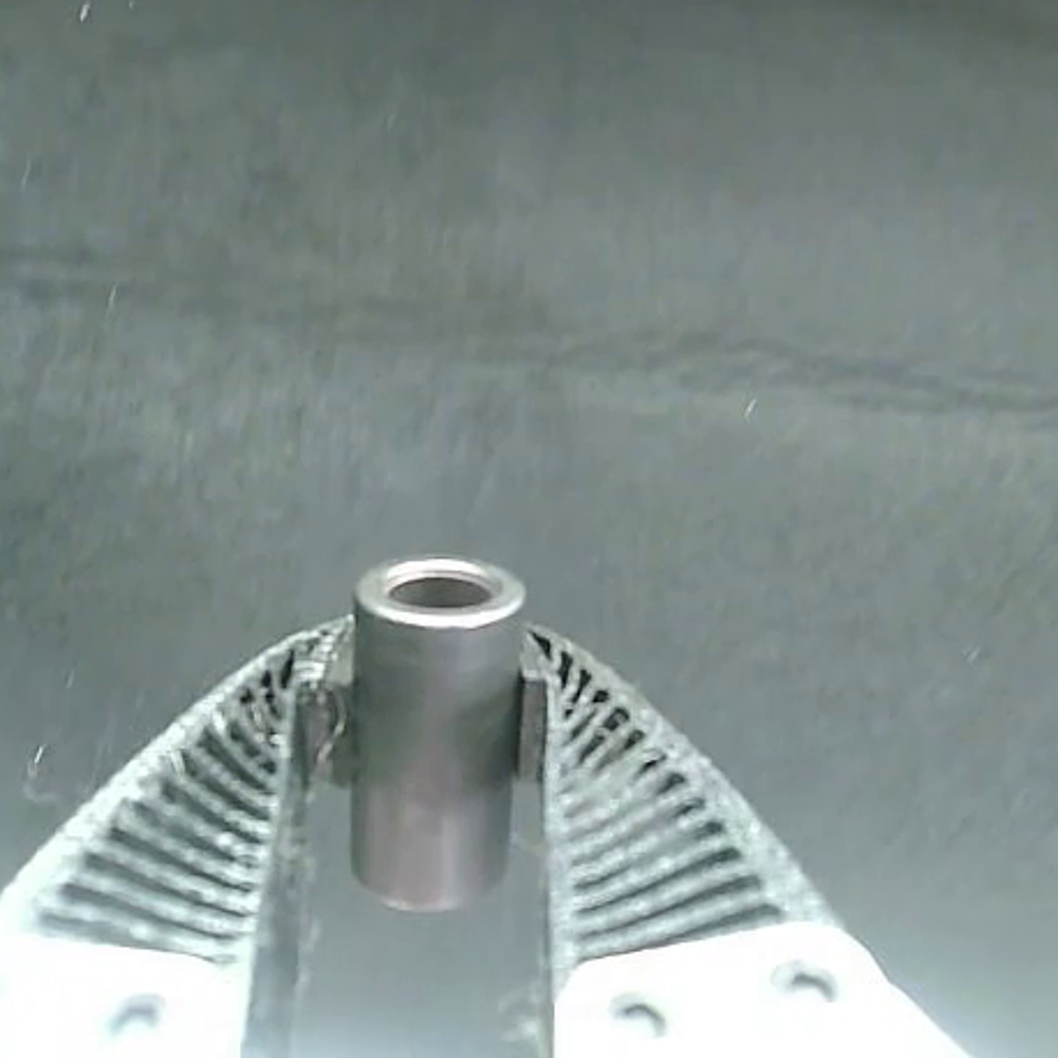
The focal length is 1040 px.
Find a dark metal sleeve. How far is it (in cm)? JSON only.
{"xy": [437, 756], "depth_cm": 11.8}
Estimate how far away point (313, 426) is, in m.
0.265
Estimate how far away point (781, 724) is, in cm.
28.0
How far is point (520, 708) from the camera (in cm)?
12.4
